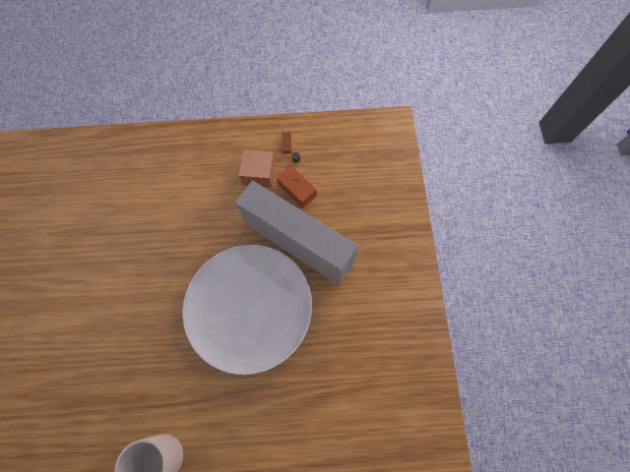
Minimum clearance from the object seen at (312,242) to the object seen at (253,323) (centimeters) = 1.3
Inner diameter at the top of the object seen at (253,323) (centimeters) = 22.9
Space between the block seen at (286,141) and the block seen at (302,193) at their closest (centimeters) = 4.8
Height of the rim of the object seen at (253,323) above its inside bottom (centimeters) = 2.3
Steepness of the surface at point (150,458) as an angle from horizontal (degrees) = 0
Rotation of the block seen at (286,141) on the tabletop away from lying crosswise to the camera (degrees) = 88
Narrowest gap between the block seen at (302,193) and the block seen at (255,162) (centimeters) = 1.2
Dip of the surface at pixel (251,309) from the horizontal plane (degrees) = 0
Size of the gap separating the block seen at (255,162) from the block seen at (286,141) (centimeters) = 2.6
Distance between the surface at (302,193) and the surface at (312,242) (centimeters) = 15.3
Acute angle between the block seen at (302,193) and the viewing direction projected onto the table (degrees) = 40
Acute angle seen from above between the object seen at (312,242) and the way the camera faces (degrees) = 52
